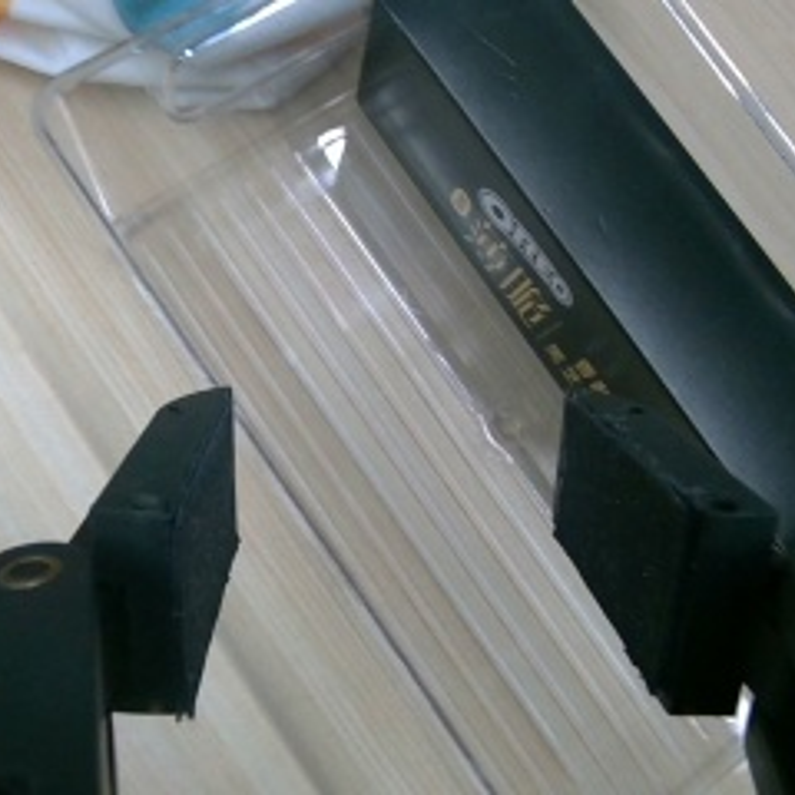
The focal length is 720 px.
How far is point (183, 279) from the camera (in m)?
0.237
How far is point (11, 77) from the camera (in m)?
0.244
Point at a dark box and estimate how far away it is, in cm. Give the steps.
Pixel: (637, 286)
Opposite edges: (521, 328), (708, 185)
Apparent size = √((708 - 521)² + (328 - 185)²) = 235 px
Real size ≈ 6.6 cm
Depth = focal length · real size / apparent size = 720 · 6.6 / 235 = 20.2 cm
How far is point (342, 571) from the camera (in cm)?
22.5
